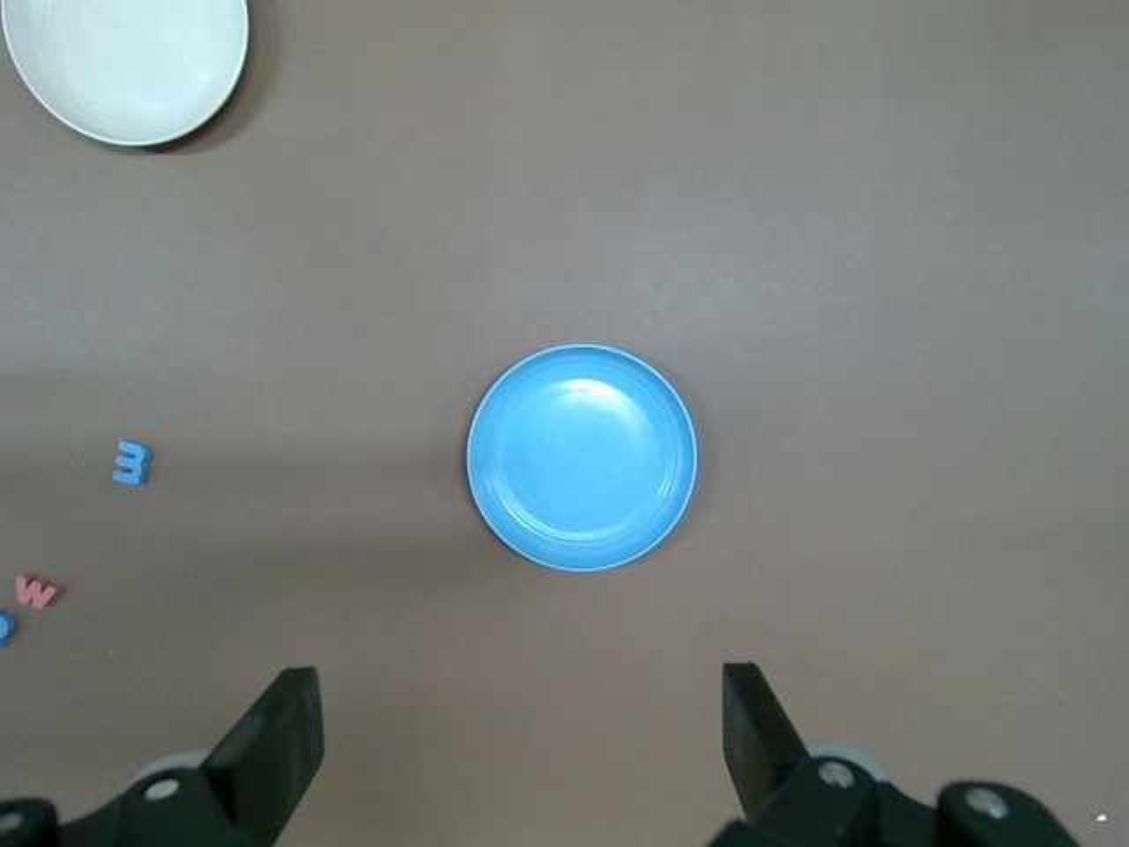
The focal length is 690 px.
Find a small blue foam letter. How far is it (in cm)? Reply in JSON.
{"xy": [134, 454], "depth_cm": 60.2}
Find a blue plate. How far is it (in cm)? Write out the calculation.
Location: (583, 449)
Opposite edges: (468, 457), (695, 457)
Size in pixels = 695 - 468 = 227 px
Physical size ≈ 19.5 cm
Distance = focal length * physical size / size in pixels = 690 * 19.5 / 227 = 59.3 cm
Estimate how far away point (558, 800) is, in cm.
64.1
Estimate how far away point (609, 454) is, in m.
0.60
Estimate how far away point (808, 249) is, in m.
0.58
